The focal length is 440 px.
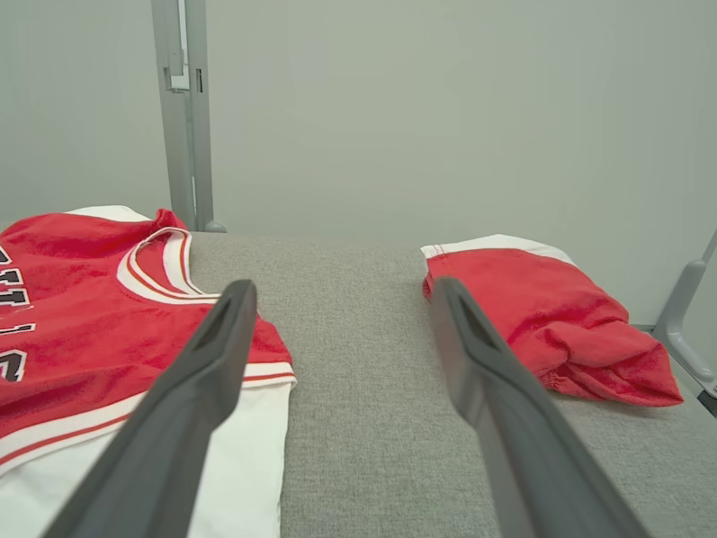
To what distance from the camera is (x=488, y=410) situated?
0.079 metres

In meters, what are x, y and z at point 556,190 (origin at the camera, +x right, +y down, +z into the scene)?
(0.328, -0.130, 0.751)

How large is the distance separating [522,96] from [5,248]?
26.05 inches

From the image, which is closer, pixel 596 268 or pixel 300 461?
pixel 300 461

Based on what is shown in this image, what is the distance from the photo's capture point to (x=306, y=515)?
214mm

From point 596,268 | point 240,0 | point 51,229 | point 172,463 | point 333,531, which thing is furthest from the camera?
point 596,268

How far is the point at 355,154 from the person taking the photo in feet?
2.199

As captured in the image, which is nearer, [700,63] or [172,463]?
[172,463]

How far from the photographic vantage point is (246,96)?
0.606 m

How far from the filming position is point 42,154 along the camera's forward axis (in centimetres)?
60.3

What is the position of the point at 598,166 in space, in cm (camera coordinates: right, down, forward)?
(39.2, -16.6, 74.0)

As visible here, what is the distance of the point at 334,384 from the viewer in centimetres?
28.7

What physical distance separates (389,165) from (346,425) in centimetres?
49.7

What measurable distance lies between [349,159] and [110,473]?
644 millimetres

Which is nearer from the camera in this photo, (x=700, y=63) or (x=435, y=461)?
(x=435, y=461)

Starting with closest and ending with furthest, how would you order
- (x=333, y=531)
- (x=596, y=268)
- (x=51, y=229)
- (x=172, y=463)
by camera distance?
(x=172, y=463)
(x=333, y=531)
(x=51, y=229)
(x=596, y=268)

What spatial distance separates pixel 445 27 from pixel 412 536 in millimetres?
603

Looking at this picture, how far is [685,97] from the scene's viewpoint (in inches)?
27.54

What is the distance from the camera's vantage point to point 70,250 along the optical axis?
33.1cm

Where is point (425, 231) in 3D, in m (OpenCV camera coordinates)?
(0.112, -0.062, 0.757)

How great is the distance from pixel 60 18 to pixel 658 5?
813 millimetres

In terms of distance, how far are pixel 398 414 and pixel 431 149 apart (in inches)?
19.66

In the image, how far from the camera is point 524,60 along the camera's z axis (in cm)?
63.6
